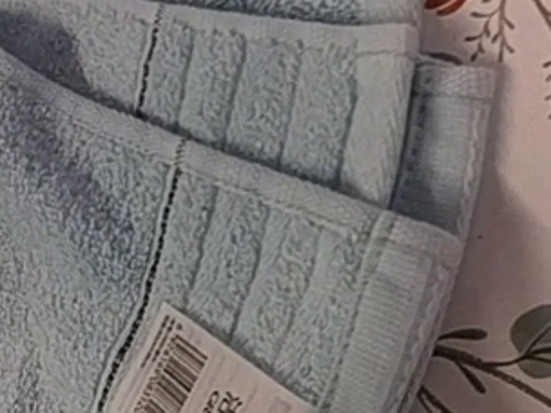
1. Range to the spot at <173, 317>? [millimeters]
Approximately 139 millimeters
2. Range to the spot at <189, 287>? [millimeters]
Approximately 137 millimeters
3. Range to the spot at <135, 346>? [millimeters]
Approximately 144 millimeters
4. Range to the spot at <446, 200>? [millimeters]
Approximately 118 millimeters
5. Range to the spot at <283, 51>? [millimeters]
Approximately 133 millimeters
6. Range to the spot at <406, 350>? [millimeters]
Approximately 106 millimeters
